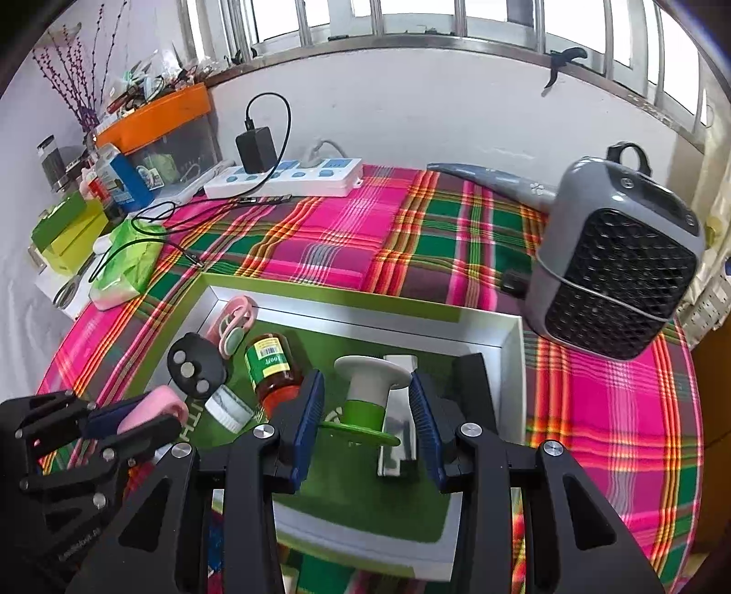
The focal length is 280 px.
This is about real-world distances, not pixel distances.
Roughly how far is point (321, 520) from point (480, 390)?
0.111m

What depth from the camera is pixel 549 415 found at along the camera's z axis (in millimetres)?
140

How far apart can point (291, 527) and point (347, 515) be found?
0.033 m

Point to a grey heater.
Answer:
(617, 270)

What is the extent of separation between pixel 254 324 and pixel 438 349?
13.8 cm

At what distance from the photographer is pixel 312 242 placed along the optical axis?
0.873 ft

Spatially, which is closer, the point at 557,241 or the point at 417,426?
the point at 417,426

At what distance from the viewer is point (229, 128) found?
495mm

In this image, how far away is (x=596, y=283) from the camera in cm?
11.9

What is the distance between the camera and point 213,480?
0.204 ft

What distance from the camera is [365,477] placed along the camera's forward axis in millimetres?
133

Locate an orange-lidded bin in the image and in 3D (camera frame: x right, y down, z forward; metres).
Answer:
[160,119], at (-0.378, -0.345, 0.330)

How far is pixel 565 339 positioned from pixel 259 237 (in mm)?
299

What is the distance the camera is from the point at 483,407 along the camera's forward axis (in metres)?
0.126

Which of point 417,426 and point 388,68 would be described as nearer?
point 417,426

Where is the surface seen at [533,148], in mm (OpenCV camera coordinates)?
(305, -282, 377)

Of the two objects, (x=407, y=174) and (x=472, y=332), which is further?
(x=407, y=174)

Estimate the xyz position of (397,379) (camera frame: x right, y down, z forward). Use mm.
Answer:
(13, 30, 110)

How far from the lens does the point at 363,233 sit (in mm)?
278
